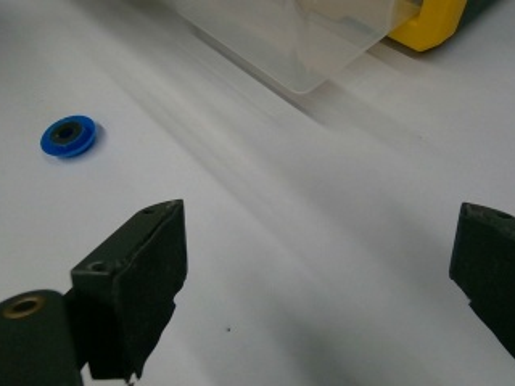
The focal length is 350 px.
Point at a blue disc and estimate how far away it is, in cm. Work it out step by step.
Location: (68, 139)
Edges: (42, 136), (95, 136)
Size in the image = 95 - 42 = 53 px
Real size ≈ 2.9 cm
Distance from the camera = focal length · real size / size in the image = 350 · 2.9 / 53 = 19.2 cm
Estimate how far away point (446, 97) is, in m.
0.199
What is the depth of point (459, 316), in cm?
13.5
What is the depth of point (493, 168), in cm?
17.1
